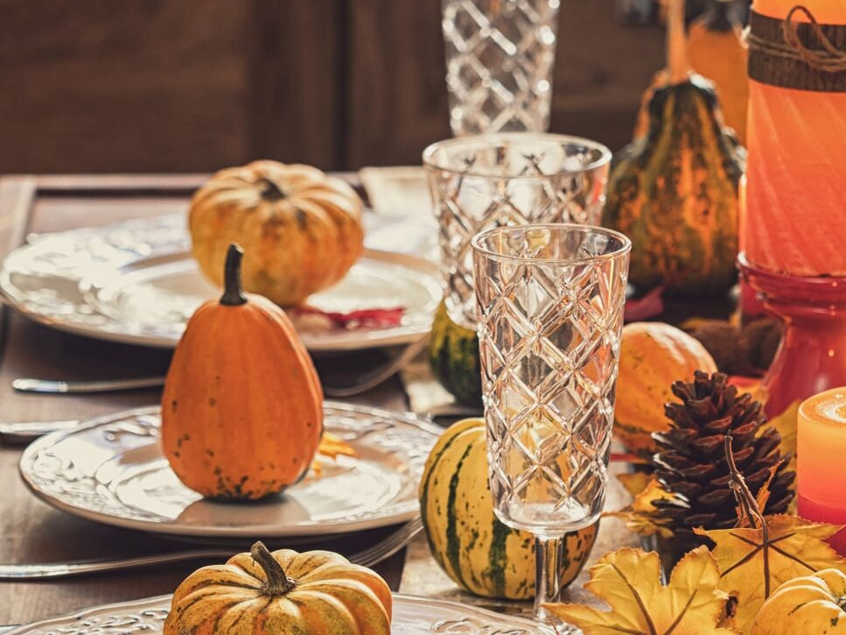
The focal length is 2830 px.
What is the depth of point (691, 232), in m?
1.996
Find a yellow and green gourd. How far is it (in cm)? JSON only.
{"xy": [679, 183], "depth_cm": 200.5}
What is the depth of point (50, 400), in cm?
181.6
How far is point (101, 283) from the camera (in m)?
2.026
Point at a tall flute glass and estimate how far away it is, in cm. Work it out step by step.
Location: (548, 376)
Opposite edges: (544, 617), (552, 224)
Size in pixels = sqrt((552 - 544)^2 + (617 - 224)^2) = 393 px
Real size ≈ 19.9 cm
Distance from the camera = focal length * real size / size in pixels = 2830 * 19.9 / 393 = 143.3 cm
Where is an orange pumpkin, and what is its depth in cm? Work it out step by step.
Location: (240, 398)
Opposite edges: (234, 244), (242, 499)
Size in pixels = sqrt((242 - 234)^2 + (499 - 244)^2) = 255 px
Real size ≈ 14.4 cm
Distance from the camera = focal length * real size / size in pixels = 2830 * 14.4 / 255 = 159.8 cm
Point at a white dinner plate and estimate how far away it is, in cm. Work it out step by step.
Location: (168, 508)
Opposite edges: (24, 477), (421, 474)
Size in pixels = sqrt((421 - 24)^2 + (477 - 474)^2) = 397 px
Real size ≈ 23.0 cm
Distance from the camera = focal length * real size / size in pixels = 2830 * 23.0 / 397 = 164.0 cm
